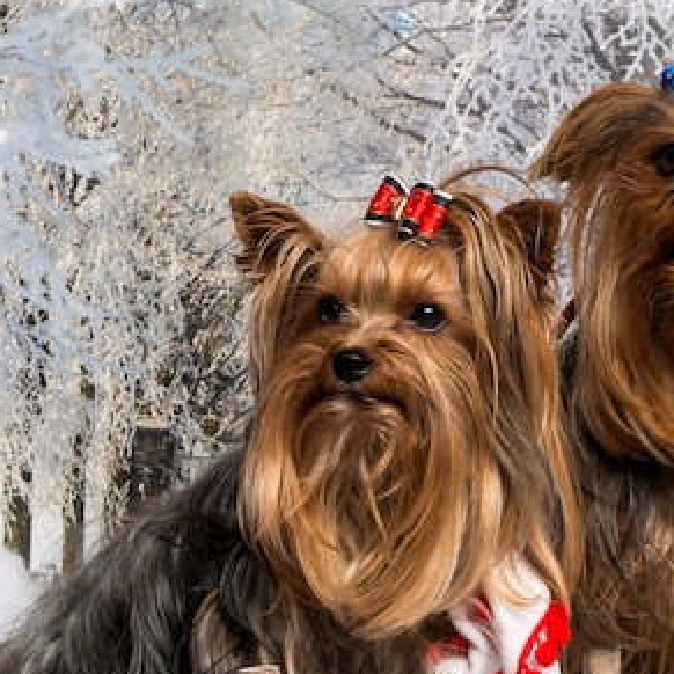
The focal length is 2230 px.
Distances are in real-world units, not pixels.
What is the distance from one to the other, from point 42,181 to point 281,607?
1048 millimetres

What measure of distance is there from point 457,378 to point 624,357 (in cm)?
17

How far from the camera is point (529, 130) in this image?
2.94 m

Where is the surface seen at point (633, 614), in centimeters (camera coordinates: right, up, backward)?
(29, -27, -215)

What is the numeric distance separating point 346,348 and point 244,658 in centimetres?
34

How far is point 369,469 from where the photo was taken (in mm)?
1978

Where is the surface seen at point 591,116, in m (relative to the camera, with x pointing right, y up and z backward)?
(0.24, 0.21, -2.13)

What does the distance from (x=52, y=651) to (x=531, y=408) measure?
1.86ft

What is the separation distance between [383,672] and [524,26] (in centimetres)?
113

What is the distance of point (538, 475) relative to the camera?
6.69ft

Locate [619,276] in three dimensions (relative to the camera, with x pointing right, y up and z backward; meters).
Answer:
(0.26, 0.06, -2.04)

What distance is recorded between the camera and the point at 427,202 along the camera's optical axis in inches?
79.4

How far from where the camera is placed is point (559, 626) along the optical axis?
6.63ft

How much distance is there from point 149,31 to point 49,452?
0.57m

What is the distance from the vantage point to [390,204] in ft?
6.68

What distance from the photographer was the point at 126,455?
9.63ft

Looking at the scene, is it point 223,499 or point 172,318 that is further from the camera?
point 172,318

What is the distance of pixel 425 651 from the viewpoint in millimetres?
2074

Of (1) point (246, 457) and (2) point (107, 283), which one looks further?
(2) point (107, 283)

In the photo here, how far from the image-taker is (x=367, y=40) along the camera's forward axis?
116 inches

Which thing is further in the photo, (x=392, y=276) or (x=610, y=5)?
(x=610, y=5)
